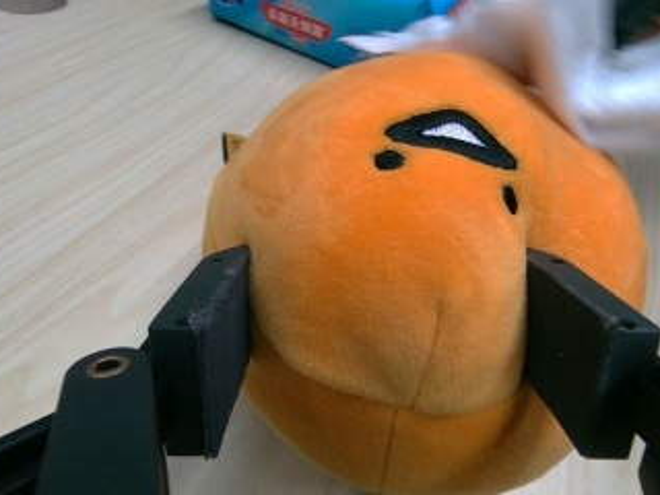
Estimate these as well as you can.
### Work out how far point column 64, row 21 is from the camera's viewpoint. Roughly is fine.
13 in

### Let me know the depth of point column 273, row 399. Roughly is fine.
3 in

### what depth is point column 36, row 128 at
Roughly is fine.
10 in

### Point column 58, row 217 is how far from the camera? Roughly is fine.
8 in

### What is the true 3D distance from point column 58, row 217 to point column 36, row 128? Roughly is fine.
3 in

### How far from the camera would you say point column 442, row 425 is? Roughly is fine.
3 in

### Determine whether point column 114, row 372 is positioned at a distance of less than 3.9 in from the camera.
Yes

